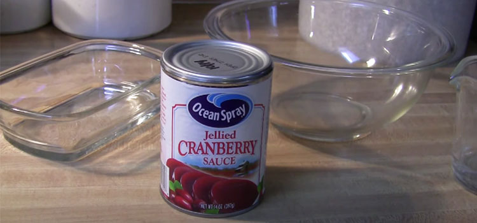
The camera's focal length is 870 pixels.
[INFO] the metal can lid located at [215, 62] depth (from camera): 61.0 centimetres.
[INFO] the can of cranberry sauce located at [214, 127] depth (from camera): 60.2 centimetres.
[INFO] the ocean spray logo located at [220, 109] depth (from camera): 59.3 centimetres.
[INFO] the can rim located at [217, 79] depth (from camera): 58.2 centimetres.
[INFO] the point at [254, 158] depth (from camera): 62.5 centimetres.
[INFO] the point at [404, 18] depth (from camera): 82.5 centimetres.
